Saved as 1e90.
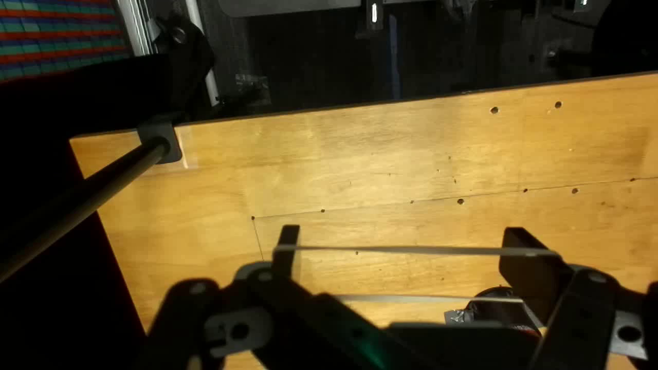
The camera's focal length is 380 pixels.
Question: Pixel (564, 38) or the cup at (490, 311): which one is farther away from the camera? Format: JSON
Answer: {"estimate": "pixel (564, 38)"}

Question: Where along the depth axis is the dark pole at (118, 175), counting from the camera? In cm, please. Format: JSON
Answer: {"estimate_cm": 39.8}

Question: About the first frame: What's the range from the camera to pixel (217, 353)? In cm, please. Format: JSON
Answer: {"estimate_cm": 11.1}

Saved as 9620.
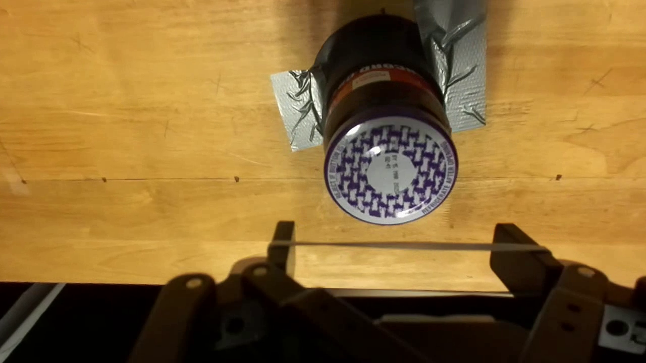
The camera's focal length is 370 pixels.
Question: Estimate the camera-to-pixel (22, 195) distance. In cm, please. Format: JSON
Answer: {"estimate_cm": 38.5}

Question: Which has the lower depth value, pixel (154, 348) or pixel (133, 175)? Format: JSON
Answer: {"estimate": "pixel (154, 348)"}

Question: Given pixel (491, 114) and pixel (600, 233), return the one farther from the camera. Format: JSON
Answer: {"estimate": "pixel (600, 233)"}

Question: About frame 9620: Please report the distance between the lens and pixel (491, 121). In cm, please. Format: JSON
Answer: {"estimate_cm": 30.2}

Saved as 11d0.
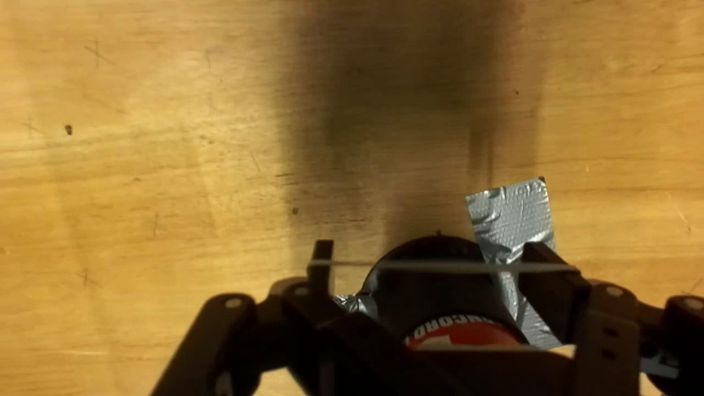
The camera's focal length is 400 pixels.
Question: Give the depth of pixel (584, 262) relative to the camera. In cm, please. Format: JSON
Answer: {"estimate_cm": 26.1}

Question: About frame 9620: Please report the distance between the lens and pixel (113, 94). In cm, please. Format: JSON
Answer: {"estimate_cm": 31.5}

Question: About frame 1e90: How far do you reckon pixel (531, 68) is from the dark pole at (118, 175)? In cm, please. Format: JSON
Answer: {"estimate_cm": 147.0}

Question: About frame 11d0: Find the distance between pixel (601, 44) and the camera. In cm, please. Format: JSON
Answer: {"estimate_cm": 21.9}

